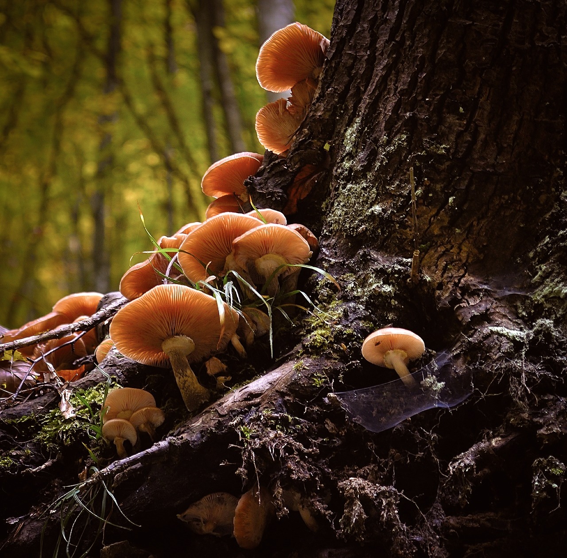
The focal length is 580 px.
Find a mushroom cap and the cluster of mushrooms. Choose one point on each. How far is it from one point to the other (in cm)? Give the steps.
Mushroom cap: at (170, 323), depth ~ 34.6 cm
Cluster of mushrooms: at (242, 515), depth ~ 29.5 cm
Offset across the image ~ 10.5 cm
Depth offset = 34.6 - 29.5 = 5.1 cm
Distance = sqrt(offset across the image**2 + depth offset**2) = sqrt(10.5**2 + 5.1**2) = 11.7 cm
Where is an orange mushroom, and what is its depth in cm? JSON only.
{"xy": [271, 253], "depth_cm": 37.6}
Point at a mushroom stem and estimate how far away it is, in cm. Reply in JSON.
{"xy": [184, 371], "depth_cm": 34.7}
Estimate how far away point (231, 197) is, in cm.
46.4
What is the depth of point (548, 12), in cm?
35.5
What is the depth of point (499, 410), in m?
0.302
